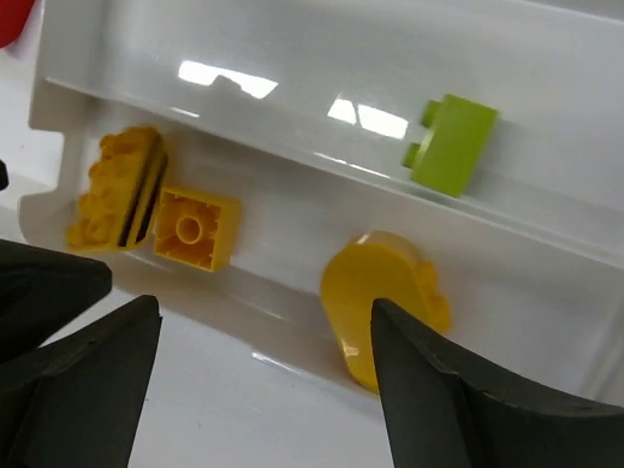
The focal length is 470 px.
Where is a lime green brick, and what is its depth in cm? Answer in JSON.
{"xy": [443, 161], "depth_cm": 16.4}
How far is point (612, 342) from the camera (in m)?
0.18
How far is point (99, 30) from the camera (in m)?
0.23
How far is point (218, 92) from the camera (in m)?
0.22
